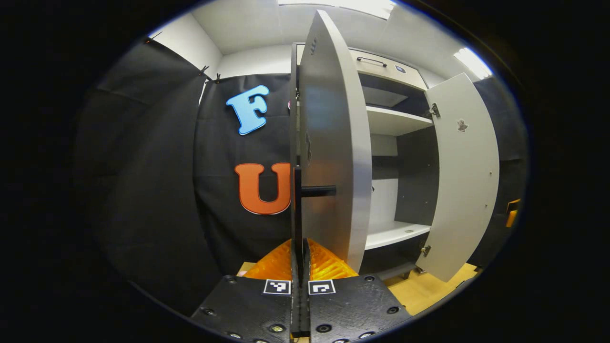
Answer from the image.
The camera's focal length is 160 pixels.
Prompt: Could you check if point column 385, row 139 is closer to the camera than 100 cm?
Response: Yes.

Prompt: Can you estimate how far point column 376, row 120 is from point column 410, row 164?
Response: ~28.1 cm.

Prompt: Is the distance from the camera to point column 376, row 120 smaller than the distance from the camera to point column 241, row 163?
Response: Yes.

